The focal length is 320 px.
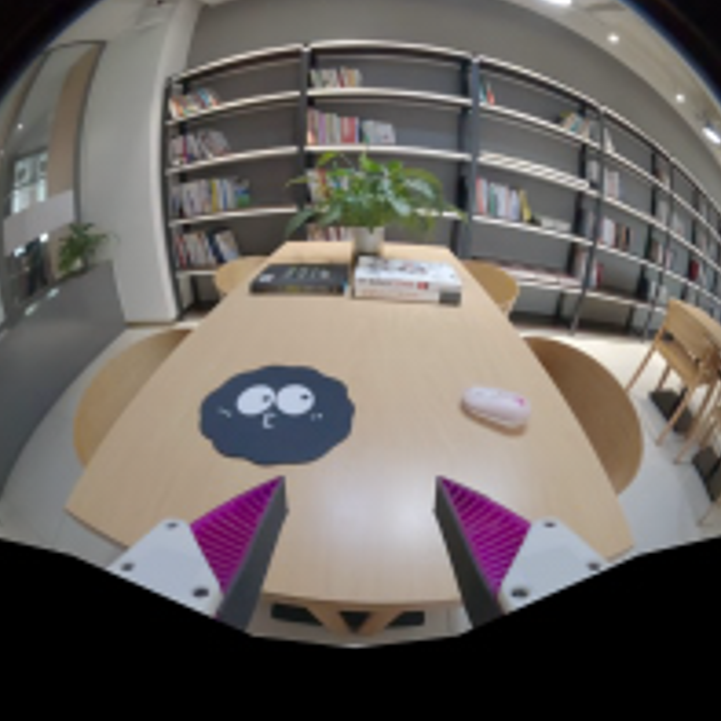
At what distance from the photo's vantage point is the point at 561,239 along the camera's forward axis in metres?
2.214

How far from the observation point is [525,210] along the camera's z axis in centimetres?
197.0

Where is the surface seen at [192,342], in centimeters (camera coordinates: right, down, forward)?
(-34.0, -3.7, 58.5)

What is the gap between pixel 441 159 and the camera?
6.465ft

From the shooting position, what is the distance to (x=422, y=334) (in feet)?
2.057

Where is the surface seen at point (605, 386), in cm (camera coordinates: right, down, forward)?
(52.3, 5.6, 53.0)

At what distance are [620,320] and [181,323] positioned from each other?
429.8 centimetres

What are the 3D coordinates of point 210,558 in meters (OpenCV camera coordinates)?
(-0.049, 0.065, 0.081)

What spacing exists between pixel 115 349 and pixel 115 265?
0.729 metres

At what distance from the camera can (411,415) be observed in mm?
432

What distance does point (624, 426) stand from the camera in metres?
0.452

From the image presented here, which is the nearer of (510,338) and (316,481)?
(316,481)

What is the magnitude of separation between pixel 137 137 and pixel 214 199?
3.066ft

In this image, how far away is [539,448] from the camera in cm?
37.4

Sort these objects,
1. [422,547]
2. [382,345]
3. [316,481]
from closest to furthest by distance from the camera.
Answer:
[422,547] < [316,481] < [382,345]

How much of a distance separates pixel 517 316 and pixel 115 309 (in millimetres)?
3513

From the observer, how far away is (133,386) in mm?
575

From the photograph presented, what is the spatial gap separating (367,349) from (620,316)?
134.18 inches

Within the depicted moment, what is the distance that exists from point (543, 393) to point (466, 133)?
6.964ft

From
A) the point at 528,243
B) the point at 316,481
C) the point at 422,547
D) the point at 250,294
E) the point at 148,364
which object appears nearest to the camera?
the point at 422,547

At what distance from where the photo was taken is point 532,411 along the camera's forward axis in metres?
0.439

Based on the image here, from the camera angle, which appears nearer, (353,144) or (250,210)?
(353,144)

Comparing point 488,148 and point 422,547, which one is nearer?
point 422,547
